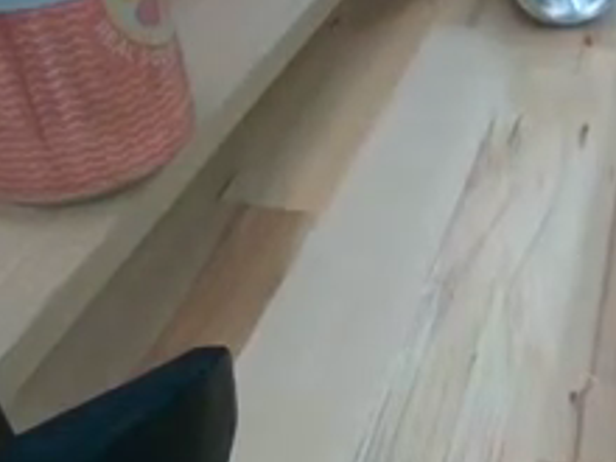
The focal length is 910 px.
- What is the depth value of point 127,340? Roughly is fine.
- around 12 in
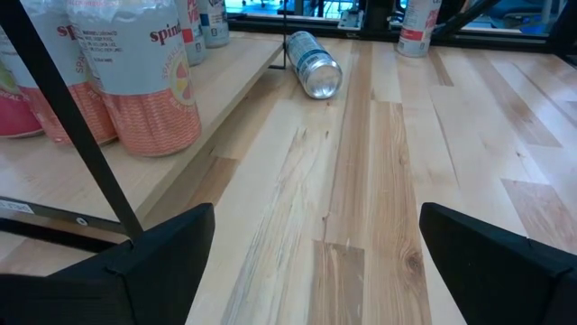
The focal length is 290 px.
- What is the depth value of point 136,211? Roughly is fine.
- around 8 in
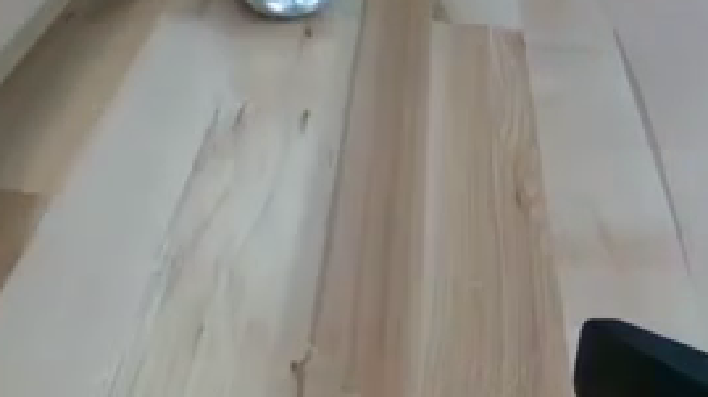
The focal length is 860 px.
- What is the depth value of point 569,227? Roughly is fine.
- around 13 in
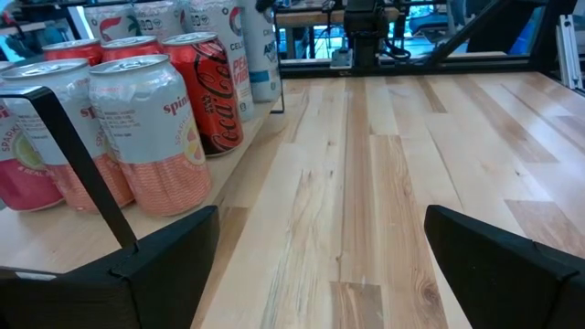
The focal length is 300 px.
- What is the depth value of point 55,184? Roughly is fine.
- around 10 in
